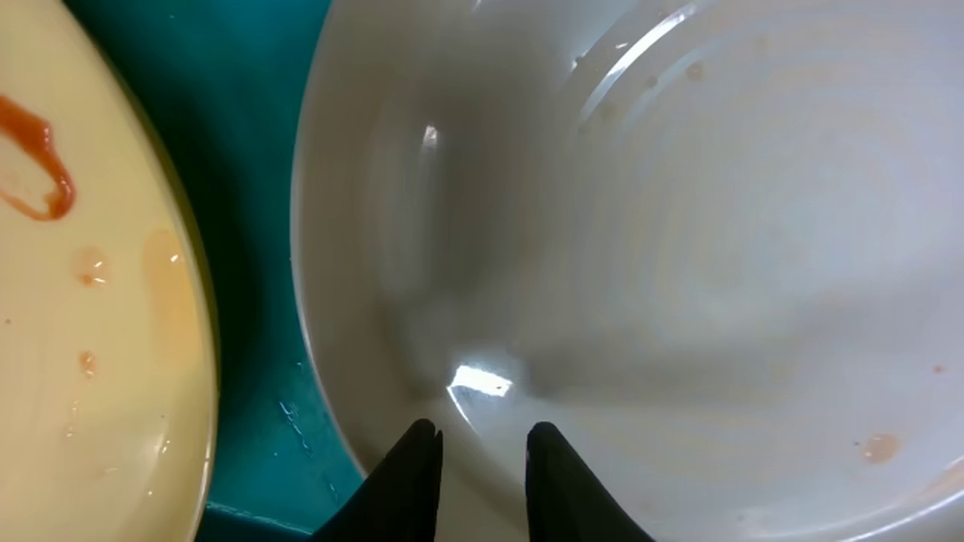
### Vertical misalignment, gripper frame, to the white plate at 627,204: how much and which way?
Up 4.1 centimeters

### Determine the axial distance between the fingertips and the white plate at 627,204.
2.5 centimeters

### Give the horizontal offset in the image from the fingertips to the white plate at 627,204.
Right 3.0 centimeters

